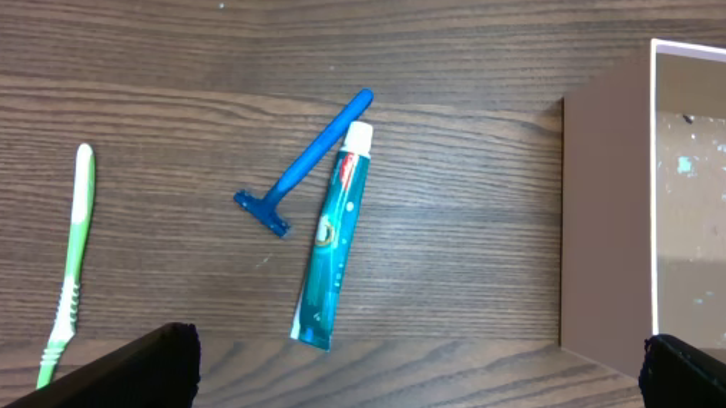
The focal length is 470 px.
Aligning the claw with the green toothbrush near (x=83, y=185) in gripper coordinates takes 20.6 centimetres left and 5.2 centimetres down.
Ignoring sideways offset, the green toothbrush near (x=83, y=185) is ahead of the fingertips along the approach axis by 18.3 centimetres.
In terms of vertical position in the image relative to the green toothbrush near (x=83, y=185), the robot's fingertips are further down.
